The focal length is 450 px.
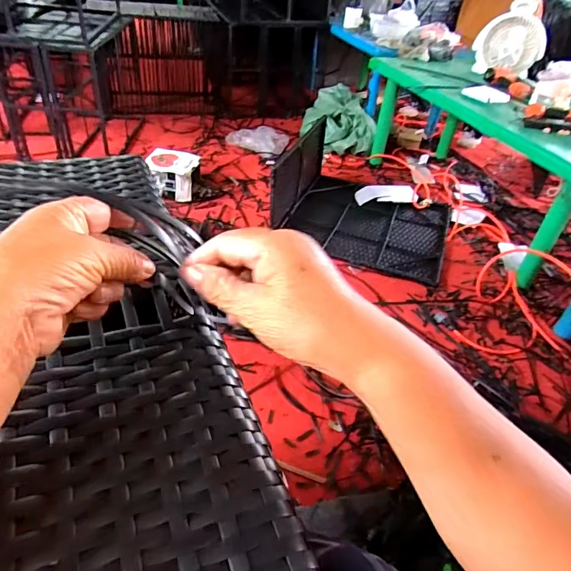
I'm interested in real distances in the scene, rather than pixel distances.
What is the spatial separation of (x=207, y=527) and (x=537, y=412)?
114.5cm

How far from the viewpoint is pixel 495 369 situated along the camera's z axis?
1.24m

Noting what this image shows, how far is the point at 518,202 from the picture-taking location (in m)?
1.98

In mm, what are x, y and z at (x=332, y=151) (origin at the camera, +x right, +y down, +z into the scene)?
(227, -647, 2164)

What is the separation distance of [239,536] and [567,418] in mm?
1190

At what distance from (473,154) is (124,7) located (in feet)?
6.08

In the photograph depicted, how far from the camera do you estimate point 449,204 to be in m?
1.86

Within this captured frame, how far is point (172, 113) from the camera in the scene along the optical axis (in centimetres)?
252.8

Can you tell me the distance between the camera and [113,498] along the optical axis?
0.23 metres

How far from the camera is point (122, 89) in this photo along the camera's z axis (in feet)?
7.52

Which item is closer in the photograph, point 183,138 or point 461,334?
point 461,334

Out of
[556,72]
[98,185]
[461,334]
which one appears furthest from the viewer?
[556,72]

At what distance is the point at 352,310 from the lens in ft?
0.81

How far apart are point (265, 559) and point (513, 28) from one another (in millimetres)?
2028

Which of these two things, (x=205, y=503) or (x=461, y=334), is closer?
(x=205, y=503)

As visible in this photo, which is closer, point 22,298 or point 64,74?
point 22,298

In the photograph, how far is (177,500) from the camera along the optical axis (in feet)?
0.77

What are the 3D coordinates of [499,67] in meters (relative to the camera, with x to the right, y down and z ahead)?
(0.817, -0.831, 1.714)

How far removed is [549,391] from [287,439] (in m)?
0.70

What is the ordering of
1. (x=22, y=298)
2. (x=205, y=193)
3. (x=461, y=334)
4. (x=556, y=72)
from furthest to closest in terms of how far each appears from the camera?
(x=205, y=193), (x=556, y=72), (x=461, y=334), (x=22, y=298)

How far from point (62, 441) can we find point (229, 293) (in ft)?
0.41

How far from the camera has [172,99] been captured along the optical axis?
2.47m

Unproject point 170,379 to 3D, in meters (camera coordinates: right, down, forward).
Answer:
(-0.075, 0.061, 0.290)
